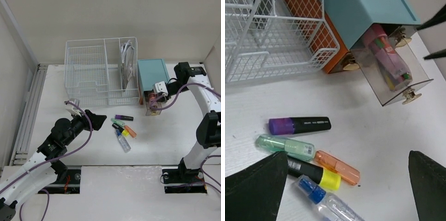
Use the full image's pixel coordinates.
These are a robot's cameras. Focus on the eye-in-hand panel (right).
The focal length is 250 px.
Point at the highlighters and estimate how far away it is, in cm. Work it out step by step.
Pixel: (337, 167)
Opposite edges: (315, 152), (358, 180)
Apparent span = √((358 - 315)² + (180 - 152)²) = 51 px
Actual span ≈ 8.5 cm
Depth = focal length × actual span / apparent span = 250 × 8.5 / 51 = 41.7 cm
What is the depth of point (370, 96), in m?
0.541
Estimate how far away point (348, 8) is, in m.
0.405
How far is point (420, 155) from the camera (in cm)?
13.1
